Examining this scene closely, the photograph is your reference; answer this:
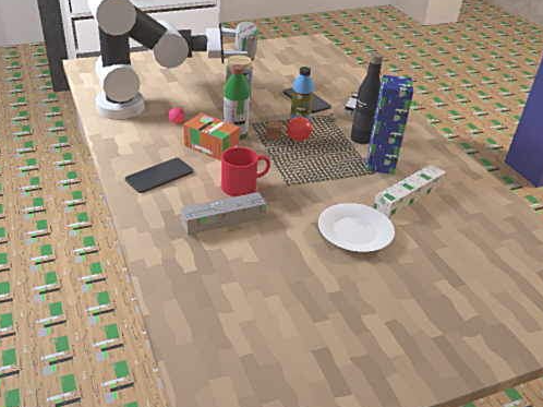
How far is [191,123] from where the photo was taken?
1440mm

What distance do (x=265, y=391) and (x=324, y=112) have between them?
938 millimetres

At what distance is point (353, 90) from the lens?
5.869 ft

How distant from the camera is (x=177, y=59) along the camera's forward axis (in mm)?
1600

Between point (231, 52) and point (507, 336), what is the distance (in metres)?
1.01

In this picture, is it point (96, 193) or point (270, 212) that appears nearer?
point (270, 212)

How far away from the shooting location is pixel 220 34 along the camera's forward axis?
164.0 cm

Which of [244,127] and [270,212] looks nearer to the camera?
[270,212]

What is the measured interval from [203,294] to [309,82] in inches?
28.28

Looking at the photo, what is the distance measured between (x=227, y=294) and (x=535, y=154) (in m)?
2.07

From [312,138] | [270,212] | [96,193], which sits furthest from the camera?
[96,193]

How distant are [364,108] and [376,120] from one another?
0.13 meters

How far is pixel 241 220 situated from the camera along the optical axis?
124.0cm

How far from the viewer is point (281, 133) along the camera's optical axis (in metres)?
1.55

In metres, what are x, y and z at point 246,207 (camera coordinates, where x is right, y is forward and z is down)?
(-0.051, 1.225, 0.009)

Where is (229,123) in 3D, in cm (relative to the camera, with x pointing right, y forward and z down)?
(-10.4, 145.2, -19.6)

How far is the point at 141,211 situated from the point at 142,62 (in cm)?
76.5

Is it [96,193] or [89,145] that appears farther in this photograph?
[96,193]

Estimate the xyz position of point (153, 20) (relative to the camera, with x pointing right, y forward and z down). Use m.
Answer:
(-0.307, 1.526, -0.474)

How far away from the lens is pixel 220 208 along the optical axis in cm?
121.6

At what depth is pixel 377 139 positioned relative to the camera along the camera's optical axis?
137.8 cm

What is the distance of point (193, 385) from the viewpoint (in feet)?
3.00

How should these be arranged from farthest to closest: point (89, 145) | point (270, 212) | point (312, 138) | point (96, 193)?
point (96, 193) > point (312, 138) > point (89, 145) > point (270, 212)
